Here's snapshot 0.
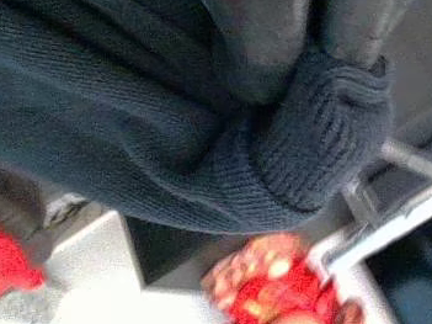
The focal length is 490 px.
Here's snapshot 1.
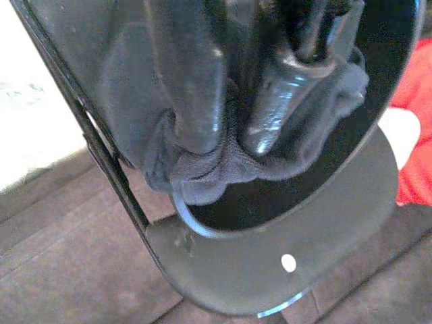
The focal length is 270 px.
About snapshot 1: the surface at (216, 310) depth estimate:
346 mm
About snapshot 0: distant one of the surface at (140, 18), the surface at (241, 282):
the surface at (241, 282)
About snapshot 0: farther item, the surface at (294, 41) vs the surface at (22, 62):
the surface at (22, 62)
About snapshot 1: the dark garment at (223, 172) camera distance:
84 mm
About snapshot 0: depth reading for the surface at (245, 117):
84 mm
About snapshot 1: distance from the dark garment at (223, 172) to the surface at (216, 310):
321 mm
